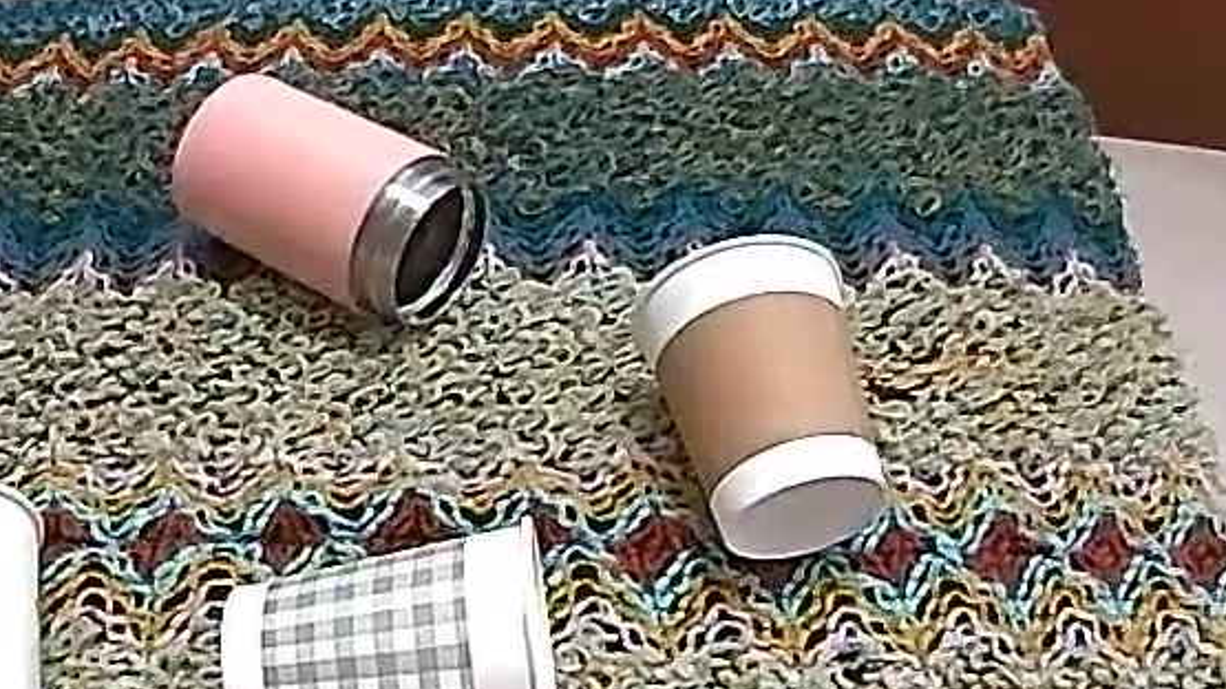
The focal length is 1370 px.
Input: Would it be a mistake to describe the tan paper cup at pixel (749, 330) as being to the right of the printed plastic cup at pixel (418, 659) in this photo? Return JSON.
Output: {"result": "no"}
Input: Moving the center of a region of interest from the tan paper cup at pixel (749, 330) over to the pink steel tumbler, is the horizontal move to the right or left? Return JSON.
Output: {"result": "left"}
